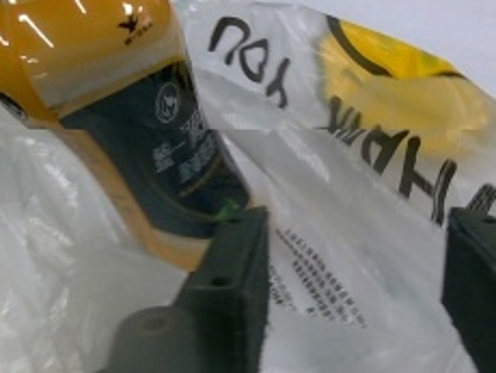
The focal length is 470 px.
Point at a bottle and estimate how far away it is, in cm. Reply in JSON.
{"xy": [76, 37], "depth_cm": 12.4}
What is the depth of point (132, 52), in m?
0.13
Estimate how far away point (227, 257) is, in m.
0.09
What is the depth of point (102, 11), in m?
0.12
